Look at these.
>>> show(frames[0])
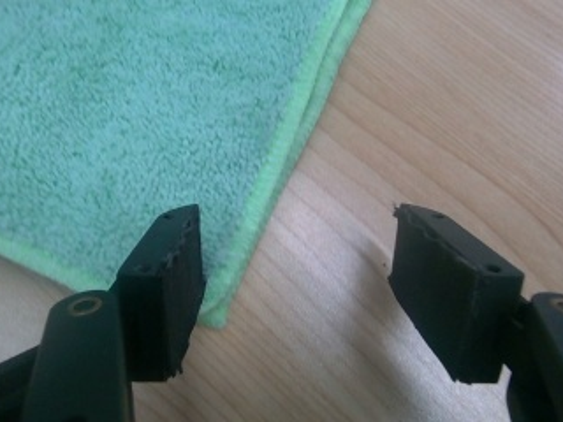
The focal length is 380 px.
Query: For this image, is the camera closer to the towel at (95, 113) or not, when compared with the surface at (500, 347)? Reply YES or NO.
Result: NO
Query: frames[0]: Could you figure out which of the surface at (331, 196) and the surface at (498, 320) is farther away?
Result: the surface at (331, 196)
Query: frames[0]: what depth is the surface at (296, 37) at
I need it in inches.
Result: 5 inches
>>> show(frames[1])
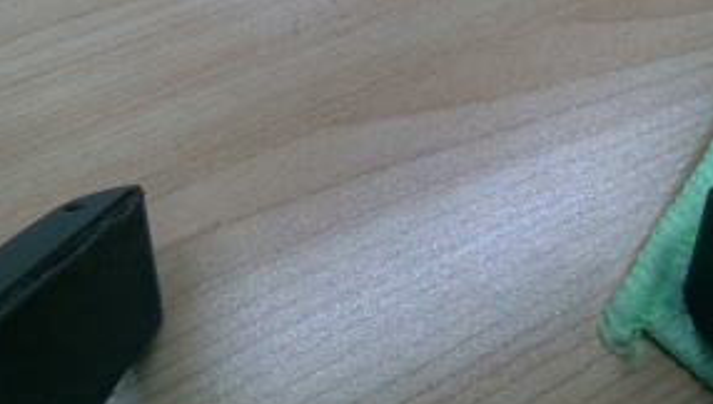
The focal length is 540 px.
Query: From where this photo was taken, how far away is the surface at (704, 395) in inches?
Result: 3 inches
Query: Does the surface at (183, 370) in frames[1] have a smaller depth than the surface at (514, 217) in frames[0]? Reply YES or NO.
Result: YES
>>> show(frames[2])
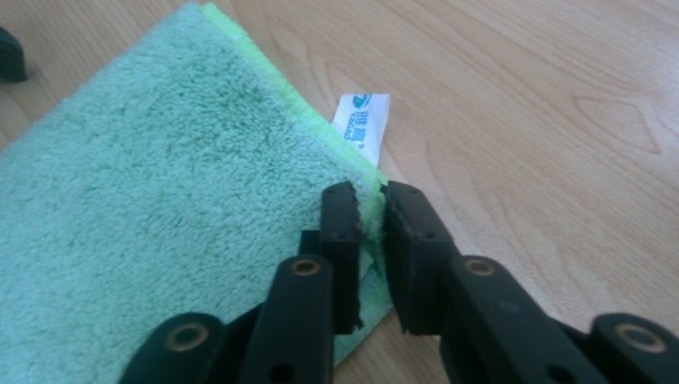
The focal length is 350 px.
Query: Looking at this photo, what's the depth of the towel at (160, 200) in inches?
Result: 4 inches
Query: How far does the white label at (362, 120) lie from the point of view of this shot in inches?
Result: 4 inches
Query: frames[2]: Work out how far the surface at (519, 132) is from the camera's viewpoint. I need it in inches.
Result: 5 inches
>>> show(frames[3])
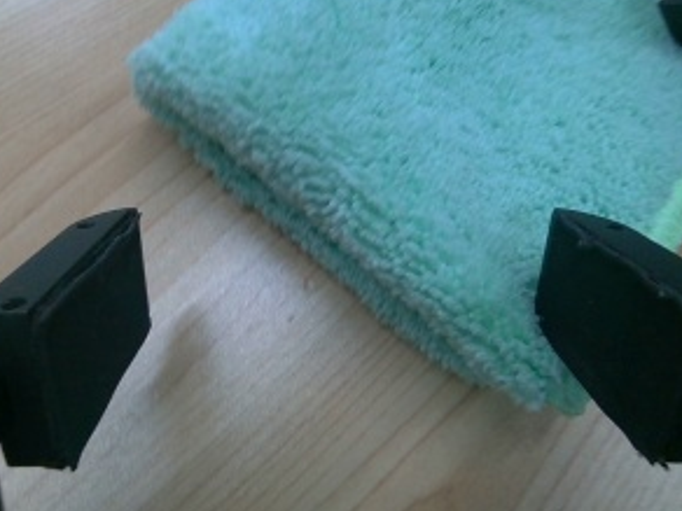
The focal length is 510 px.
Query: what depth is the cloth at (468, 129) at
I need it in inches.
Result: 5 inches
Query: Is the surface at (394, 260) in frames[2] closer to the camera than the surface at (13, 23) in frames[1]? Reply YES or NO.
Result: YES
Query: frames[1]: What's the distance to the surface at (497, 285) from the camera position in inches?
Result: 4 inches
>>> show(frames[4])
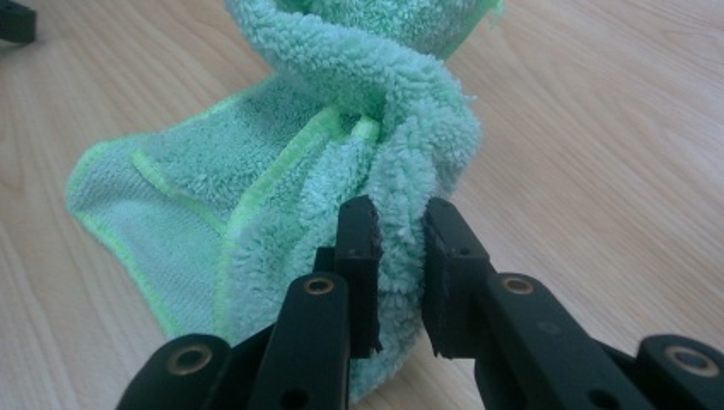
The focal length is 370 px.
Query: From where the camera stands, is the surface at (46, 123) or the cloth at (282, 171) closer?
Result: the cloth at (282, 171)
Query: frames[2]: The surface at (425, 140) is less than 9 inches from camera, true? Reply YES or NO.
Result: YES
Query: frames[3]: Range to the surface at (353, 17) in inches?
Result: 5 inches
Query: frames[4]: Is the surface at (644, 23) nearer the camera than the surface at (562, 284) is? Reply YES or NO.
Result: NO
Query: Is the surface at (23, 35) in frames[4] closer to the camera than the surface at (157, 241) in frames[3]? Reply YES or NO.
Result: NO
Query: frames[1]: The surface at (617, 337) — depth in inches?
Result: 4 inches
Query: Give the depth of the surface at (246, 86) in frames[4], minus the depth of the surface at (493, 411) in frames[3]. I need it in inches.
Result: 3 inches
